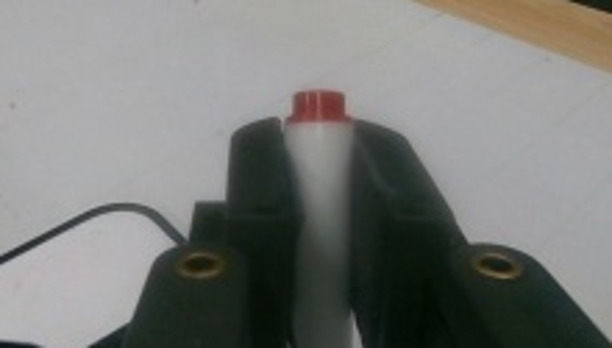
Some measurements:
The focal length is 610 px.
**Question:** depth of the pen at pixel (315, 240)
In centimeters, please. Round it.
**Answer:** approx. 9 centimeters

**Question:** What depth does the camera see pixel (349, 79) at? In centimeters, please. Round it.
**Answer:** approx. 27 centimeters

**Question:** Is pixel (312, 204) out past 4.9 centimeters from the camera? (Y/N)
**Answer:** Y

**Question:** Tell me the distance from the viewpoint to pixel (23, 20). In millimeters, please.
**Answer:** approx. 324 millimeters

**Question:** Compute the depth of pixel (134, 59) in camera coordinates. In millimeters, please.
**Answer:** approx. 291 millimeters

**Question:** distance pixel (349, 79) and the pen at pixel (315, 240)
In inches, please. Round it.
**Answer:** approx. 8 inches

